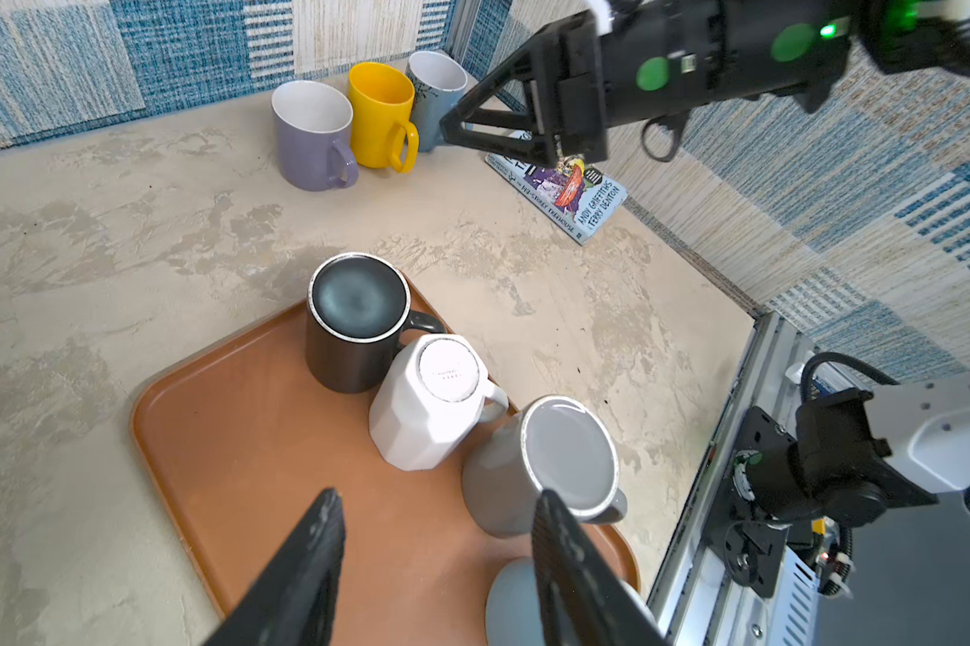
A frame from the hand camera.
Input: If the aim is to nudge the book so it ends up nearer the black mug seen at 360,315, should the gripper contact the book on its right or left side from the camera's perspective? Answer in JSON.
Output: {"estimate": "right"}
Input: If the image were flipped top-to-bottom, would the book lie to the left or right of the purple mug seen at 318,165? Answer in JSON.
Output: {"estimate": "right"}
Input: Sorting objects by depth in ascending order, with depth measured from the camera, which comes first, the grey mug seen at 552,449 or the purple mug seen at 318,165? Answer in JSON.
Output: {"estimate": "the grey mug"}
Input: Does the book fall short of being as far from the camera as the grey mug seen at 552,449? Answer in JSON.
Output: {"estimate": "no"}
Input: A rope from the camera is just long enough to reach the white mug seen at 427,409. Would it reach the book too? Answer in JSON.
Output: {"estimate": "no"}
